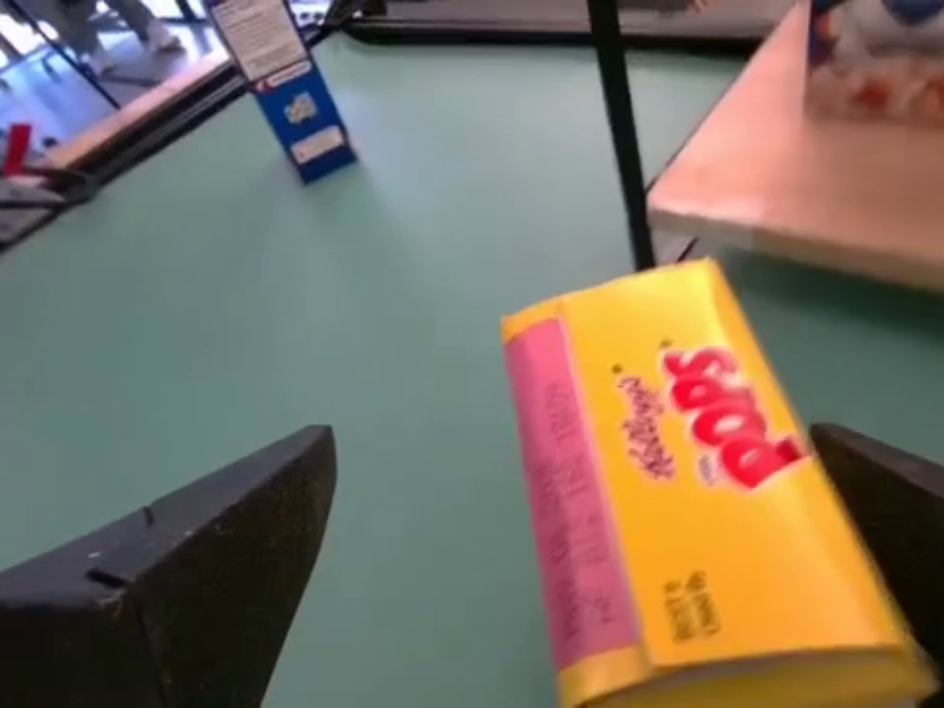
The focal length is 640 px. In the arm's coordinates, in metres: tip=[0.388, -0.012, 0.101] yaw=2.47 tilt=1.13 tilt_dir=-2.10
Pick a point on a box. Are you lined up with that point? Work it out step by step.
Box: pixel (919, 61)
Going straight down, the gripper lands at: (587, 460)
Gap right in the picture ≈ 0.126 m
Gap up in the picture ≈ 0.173 m
Picture right, in the arm's axes = (cos(yaw), sin(yaw)) = (cos(2.47), sin(2.47)) = (-0.783, 0.622)
Picture up, in the arm's axes = (-sin(yaw), cos(yaw)) = (-0.622, -0.783)
Move = gap right * picture right + gap up * picture up = 0.126 * (-0.783, 0.622) + 0.173 * (-0.622, -0.783) = (-0.206, -0.057) m
Goal = tip + move = (0.388, -0.012) + (-0.206, -0.057) = (0.182, -0.069) m
Length of the move = sqrt((-0.206)^2 + (-0.057)^2) = 0.214 m
Lined up (within 0.02 m)? 0.214 >= 0.02, so no
